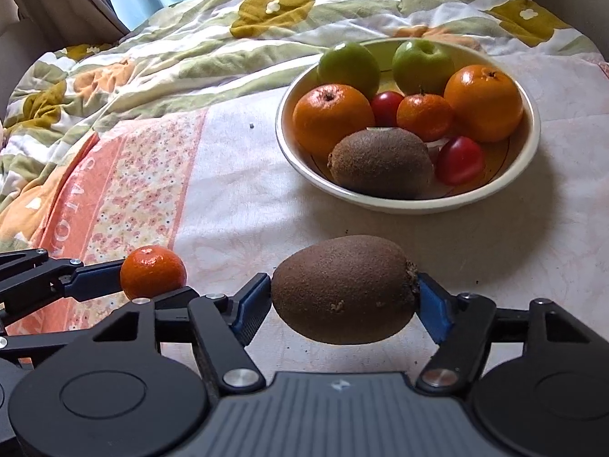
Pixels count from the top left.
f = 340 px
<question>For a 9 cm opening, is the kiwi at (351, 290) narrow enough? (Y/N)</question>
<answer>Y</answer>
<question>Which one is more in the foreground, the kiwi at (351, 290) or the mandarin at (330, 111)?</question>
<answer>the kiwi</answer>
